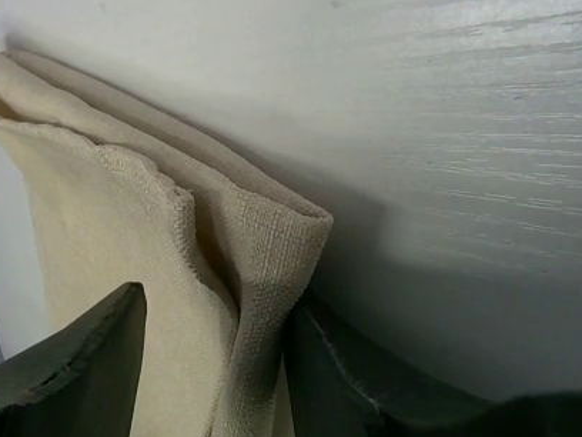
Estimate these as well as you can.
So if I just push forward from here, do I pass within 1 cm of the plain beige-tan cloth napkin at (137,197)? True or false?
False.
If the end effector travels 4.9 cm straight along where it's pointed, does it stop short of the plain beige-tan cloth napkin at (137,197)? True or false?
False.
